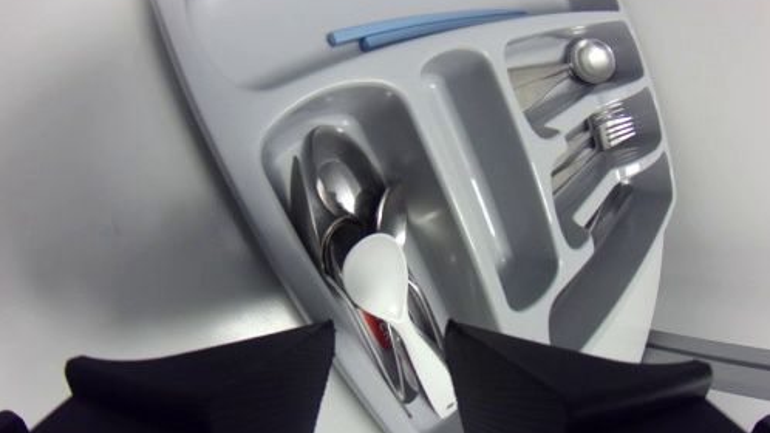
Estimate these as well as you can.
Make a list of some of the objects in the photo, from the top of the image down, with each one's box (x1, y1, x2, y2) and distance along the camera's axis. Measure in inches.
- blue chopstick: [326, 9, 524, 46], 5.7 in
- blue chopstick: [359, 12, 524, 51], 6.0 in
- large metal spoon: [509, 39, 615, 111], 9.9 in
- metal fork: [552, 101, 637, 193], 10.8 in
- large metal spoon: [311, 127, 383, 223], 5.6 in
- small metal spoon: [376, 184, 408, 246], 5.6 in
- large metal spoon: [343, 234, 456, 418], 5.3 in

